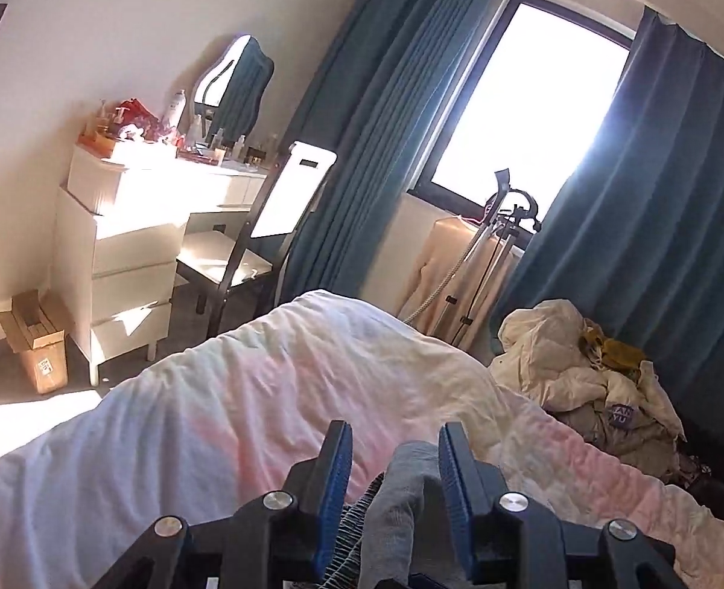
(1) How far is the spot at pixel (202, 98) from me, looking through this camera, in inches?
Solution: Roughly 46.8 inches from the viewpoint.
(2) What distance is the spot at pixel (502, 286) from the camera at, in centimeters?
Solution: Depth: 157.9 centimeters.
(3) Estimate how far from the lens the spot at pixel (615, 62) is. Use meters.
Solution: 1.299 meters.
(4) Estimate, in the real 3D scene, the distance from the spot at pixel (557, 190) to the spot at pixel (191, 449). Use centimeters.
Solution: Roughly 176.9 centimeters.
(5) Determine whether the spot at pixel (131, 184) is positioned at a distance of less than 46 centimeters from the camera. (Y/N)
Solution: N.
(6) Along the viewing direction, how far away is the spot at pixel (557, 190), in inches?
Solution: The depth is 60.5 inches.
